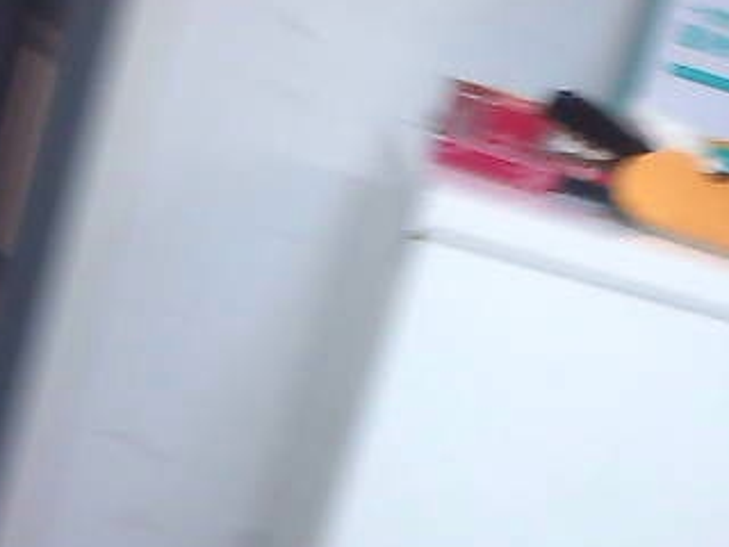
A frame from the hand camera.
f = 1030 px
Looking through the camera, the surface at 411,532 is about 0.44 meters away.
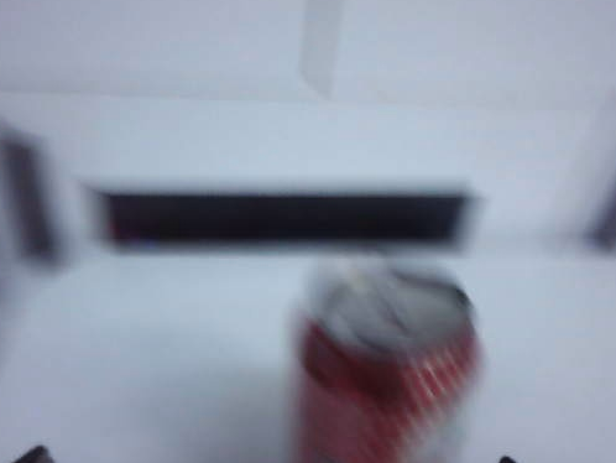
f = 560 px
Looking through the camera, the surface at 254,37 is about 0.30 meters away.
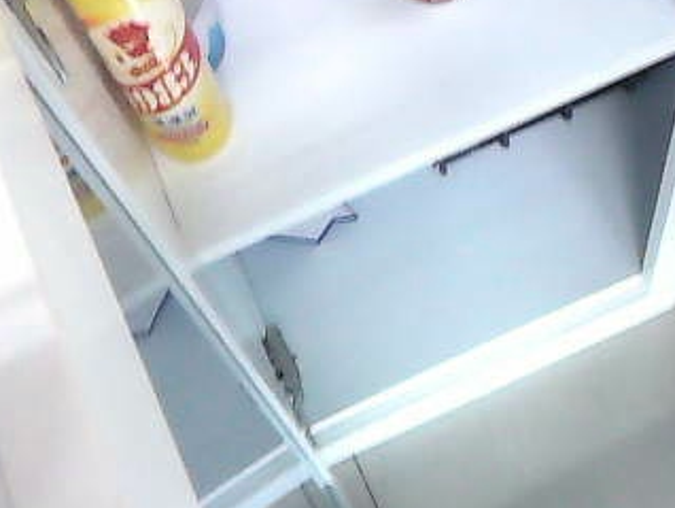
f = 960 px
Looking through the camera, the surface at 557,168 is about 1.09 meters away.
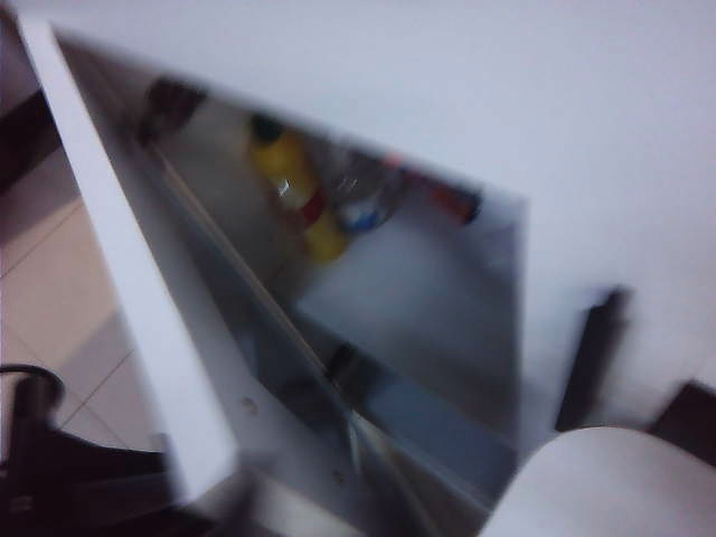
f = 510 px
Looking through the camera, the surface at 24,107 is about 1.66 meters away.
